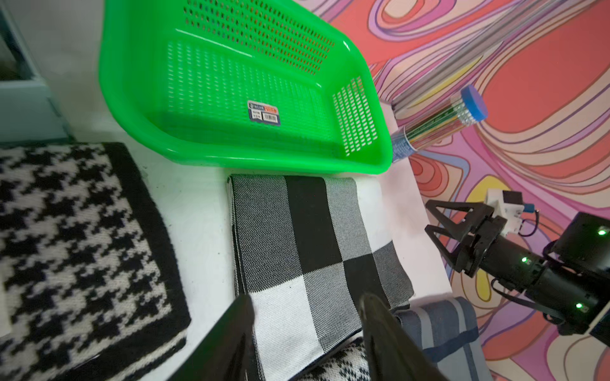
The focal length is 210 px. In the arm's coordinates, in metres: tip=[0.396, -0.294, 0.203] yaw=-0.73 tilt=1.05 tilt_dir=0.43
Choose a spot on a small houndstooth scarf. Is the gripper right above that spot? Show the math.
Small houndstooth scarf: at (76, 237)
Going straight down, the gripper lands at: (208, 302)
Error right in the image: about -0.113 m
Error up in the image: about 0.044 m
Image right, in the arm's axes = (cos(yaw), sin(yaw)) = (cos(-0.73), sin(-0.73)) = (0.745, -0.667)
Image up, in the arm's axes = (-sin(yaw), cos(yaw)) = (0.667, 0.745)
Move = error right * image right + error up * image up = -0.113 * (0.745, -0.667) + 0.044 * (0.667, 0.745) = (-0.055, 0.108) m
Goal = tip + move = (0.396, -0.294) + (-0.055, 0.108) = (0.341, -0.186) m
Distance to move = sqrt((-0.055)^2 + 0.108^2) = 0.121 m
Lined up (within 0.02 m)? 0.121 >= 0.02, so no
